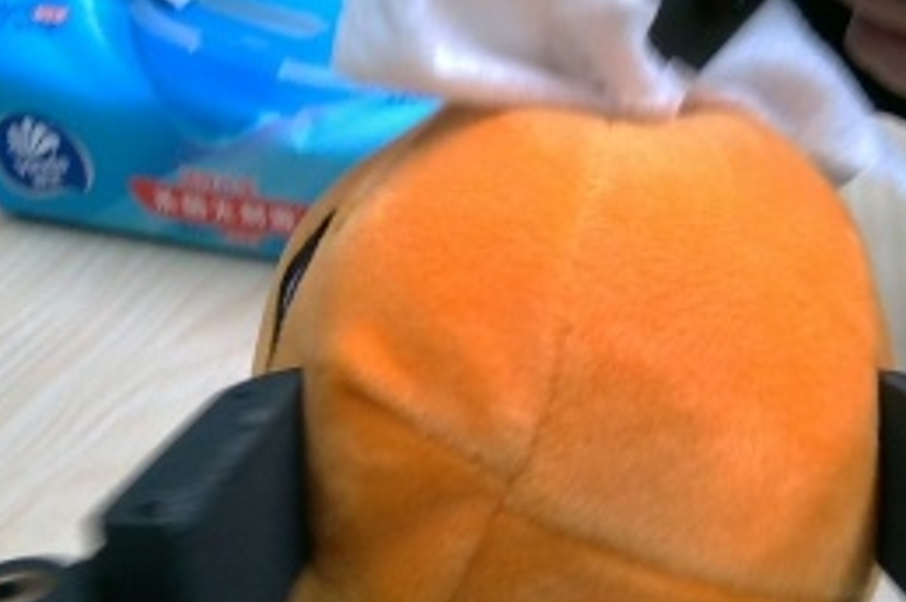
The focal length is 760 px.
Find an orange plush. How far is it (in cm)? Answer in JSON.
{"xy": [575, 316], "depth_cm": 7.6}
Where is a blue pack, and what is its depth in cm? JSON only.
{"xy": [159, 120], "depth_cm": 22.4}
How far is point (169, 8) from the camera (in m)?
0.24
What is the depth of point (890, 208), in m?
0.33
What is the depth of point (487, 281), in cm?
7.8
